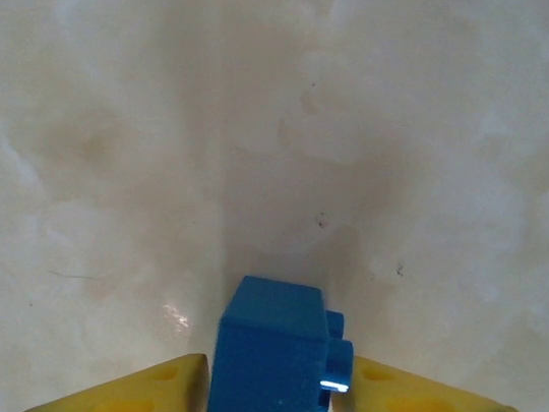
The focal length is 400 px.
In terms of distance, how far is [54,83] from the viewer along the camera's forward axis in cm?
10.5

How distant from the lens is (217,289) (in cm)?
10.1

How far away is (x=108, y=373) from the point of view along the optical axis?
107 millimetres

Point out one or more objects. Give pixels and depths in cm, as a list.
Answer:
- blue lego (266, 388): 6.9 cm

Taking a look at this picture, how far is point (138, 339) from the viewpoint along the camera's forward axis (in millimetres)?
105

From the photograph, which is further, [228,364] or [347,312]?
[347,312]

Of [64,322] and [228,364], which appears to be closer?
[228,364]

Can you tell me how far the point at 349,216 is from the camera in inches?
3.76

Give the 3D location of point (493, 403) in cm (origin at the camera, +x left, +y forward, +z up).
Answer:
(-3.7, 6.6, -3.4)

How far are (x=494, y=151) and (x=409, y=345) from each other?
0.049 m

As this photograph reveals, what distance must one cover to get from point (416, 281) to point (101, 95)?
9.1cm

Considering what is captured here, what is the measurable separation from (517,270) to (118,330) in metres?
0.101

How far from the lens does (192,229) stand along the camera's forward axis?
0.333 ft

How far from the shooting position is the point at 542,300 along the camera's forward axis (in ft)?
0.295

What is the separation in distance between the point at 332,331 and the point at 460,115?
0.056m

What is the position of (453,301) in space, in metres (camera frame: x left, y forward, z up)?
(-0.042, 0.093, -0.022)

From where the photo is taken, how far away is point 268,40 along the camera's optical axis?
9.6 cm
